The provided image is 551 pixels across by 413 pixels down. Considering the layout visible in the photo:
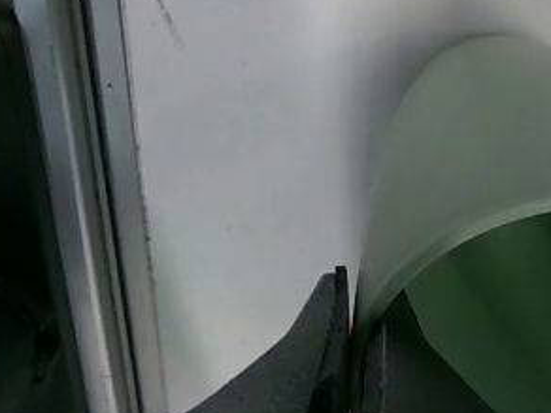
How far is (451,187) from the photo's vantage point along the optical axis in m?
0.117

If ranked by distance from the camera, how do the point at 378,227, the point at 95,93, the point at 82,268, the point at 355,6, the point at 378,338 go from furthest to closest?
the point at 82,268 > the point at 95,93 > the point at 355,6 > the point at 378,227 > the point at 378,338

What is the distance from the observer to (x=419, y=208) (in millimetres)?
119

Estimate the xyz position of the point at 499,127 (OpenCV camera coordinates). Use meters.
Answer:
(0.040, -0.014, 0.129)

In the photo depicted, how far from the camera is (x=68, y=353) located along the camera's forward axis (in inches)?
10.35

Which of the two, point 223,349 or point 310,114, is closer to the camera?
point 310,114

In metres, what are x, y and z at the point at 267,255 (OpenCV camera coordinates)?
(-0.002, 0.016, 0.243)

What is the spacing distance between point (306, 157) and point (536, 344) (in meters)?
0.090

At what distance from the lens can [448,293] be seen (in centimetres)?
18.0

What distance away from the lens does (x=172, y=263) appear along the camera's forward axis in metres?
0.247

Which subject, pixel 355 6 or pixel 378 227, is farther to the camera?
pixel 355 6

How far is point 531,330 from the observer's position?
0.559ft

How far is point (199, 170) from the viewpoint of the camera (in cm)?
23.0

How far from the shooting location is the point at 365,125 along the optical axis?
217 millimetres

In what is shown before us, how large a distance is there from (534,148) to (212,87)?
11.8cm

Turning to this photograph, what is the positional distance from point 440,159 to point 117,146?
0.410ft

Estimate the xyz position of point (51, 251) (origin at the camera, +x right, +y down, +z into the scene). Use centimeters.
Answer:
(-6.8, 1.4, 24.2)

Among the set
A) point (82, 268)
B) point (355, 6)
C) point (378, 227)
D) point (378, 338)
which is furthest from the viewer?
point (82, 268)

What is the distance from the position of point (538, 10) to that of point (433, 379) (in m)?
0.140

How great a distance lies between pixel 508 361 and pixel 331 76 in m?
0.094

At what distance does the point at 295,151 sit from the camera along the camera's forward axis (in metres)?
0.223

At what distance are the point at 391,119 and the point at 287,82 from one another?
0.104 ft

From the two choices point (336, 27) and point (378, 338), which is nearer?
point (378, 338)
